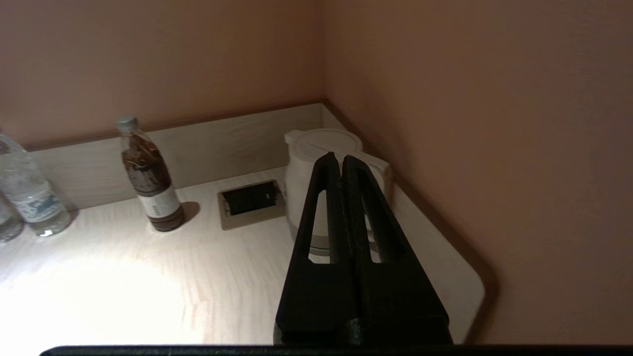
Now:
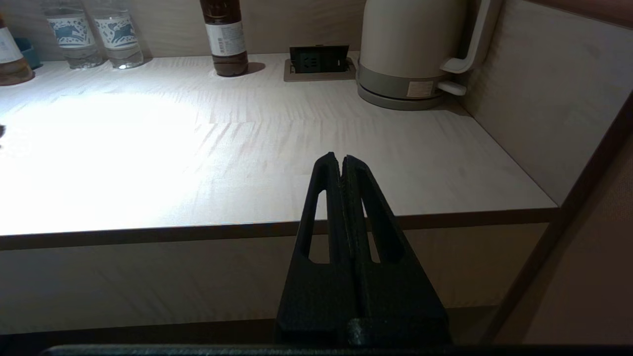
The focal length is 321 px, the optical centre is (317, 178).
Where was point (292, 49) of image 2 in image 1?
[223, 192]
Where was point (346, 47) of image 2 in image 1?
[272, 182]
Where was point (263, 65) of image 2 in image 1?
[197, 205]
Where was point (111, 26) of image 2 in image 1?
[31, 205]
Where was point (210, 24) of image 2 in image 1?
[143, 196]
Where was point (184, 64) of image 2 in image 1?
[116, 216]
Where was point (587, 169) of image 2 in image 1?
[466, 334]
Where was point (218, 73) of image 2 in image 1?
[156, 229]
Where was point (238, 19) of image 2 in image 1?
[169, 183]
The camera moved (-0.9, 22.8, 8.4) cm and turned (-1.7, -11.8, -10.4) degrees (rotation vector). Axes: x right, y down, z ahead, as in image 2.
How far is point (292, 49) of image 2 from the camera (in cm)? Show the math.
Match in image 1: (223, 192)
Lens distortion: small
Without the rotation = (223, 192) rotated by (1.7, 11.8, 10.4) degrees = (291, 171)
Shift in y = 171 - 49 = 122 px
Pixels from centre = 171 - 178 = -7 px
Depth = (focal length · move down - pixels from centre · move ahead) / shift = (321 · 22.8 - (-7) · 8.4) / 122 = (7318.8 - (-58.8)) / 122 = 7377.6 / 122 = 60.5 cm
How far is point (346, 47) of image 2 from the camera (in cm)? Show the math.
Match in image 1: (272, 182)
Lens distortion: small
Without the rotation = (272, 182) rotated by (1.7, 11.8, 10.4) degrees = (339, 170)
Shift in y = 170 - 47 = 123 px
Pixels from centre = 170 - 178 = -8 px
Depth = (focal length · move down - pixels from centre · move ahead) / shift = (321 · 22.8 - (-8) · 8.4) / 123 = (7318.8 - (-67.2)) / 123 = 7386 / 123 = 60.0 cm
